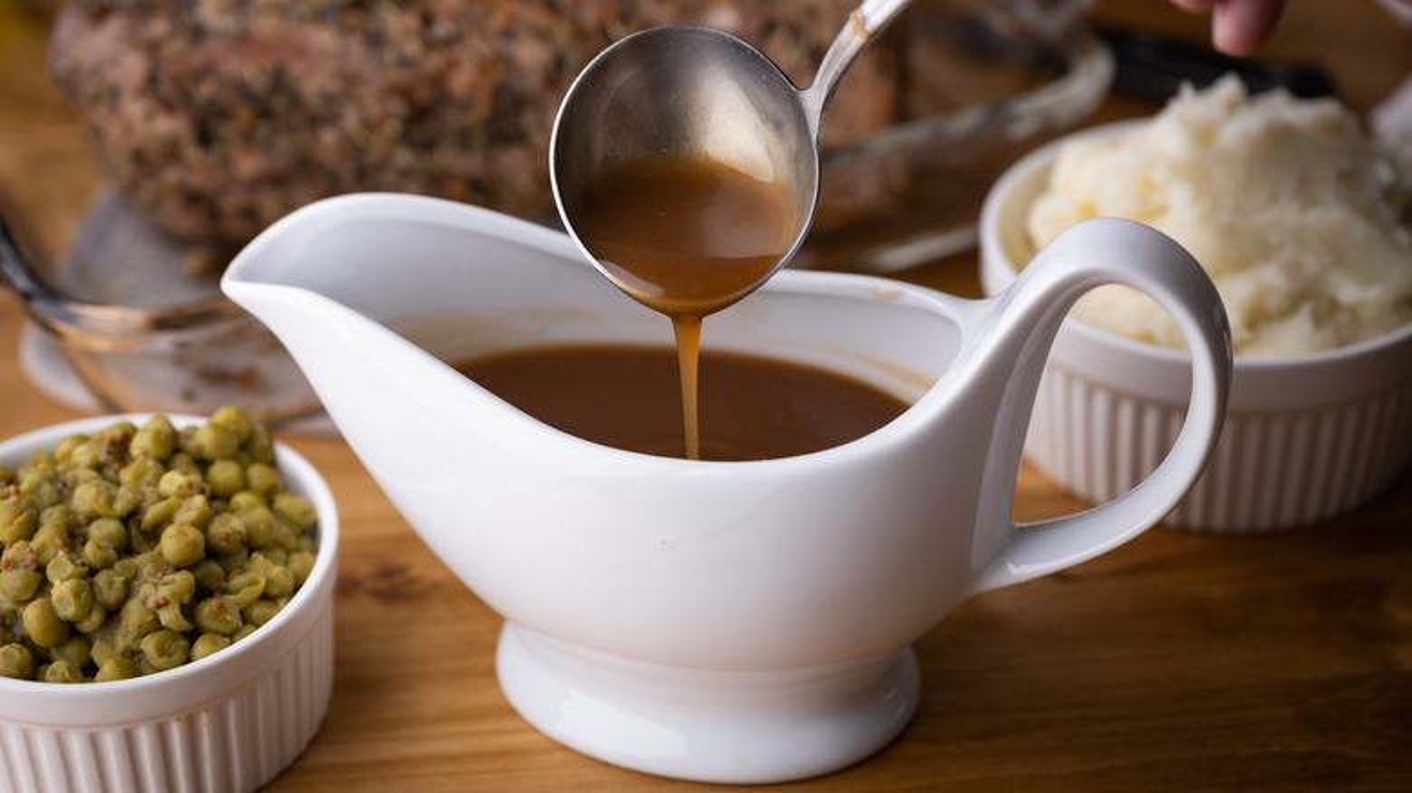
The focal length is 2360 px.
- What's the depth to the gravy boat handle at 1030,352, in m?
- It's 0.48 m away.
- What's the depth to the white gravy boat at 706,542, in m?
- It's 0.47 m away.
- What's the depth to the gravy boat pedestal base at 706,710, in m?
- It's 0.51 m away.
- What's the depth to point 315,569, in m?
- It's 0.51 m away.
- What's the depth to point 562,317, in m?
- It's 0.55 m away.
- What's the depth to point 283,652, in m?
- It's 0.50 m away.
